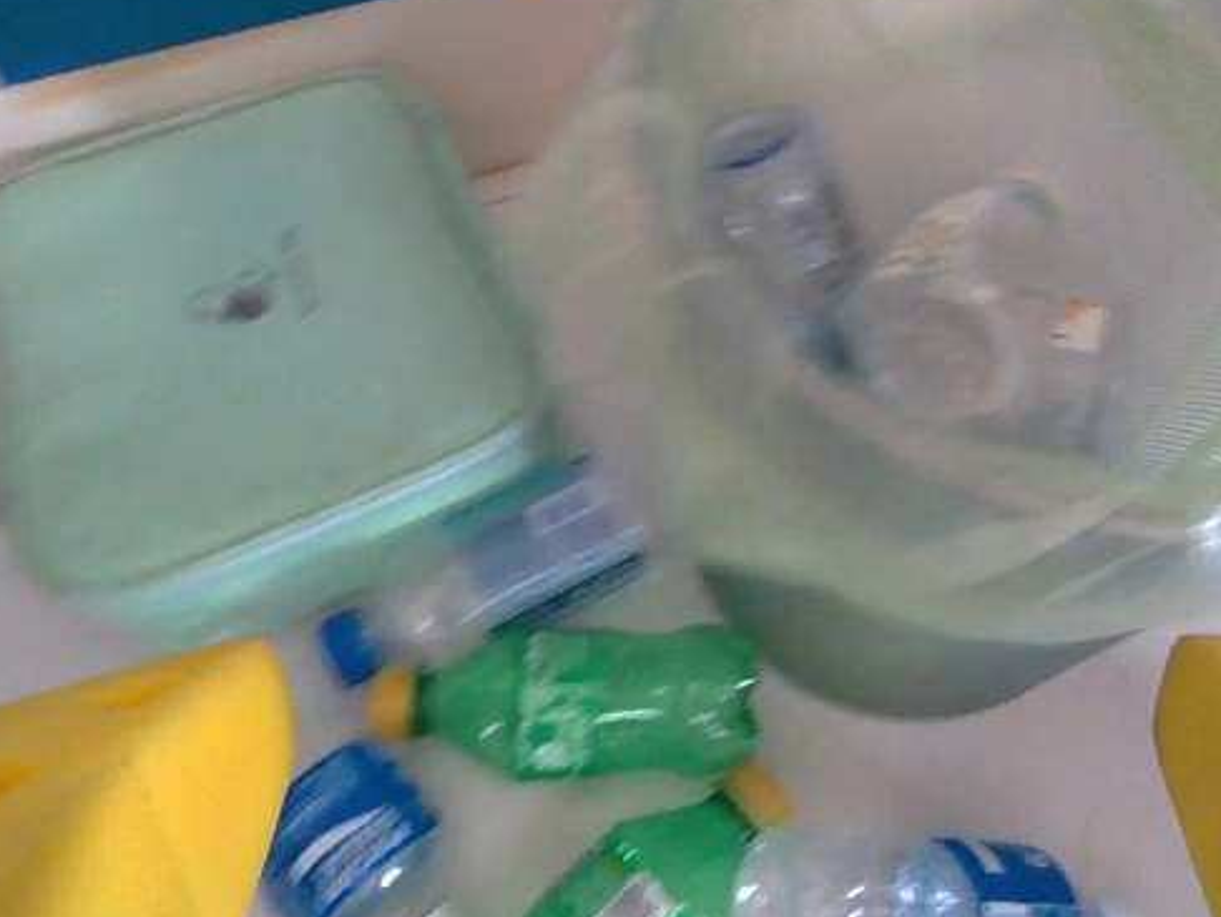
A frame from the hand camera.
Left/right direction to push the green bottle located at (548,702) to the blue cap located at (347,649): left.
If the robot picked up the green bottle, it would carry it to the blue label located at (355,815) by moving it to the left in the frame.
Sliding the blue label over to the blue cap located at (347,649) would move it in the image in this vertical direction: up.
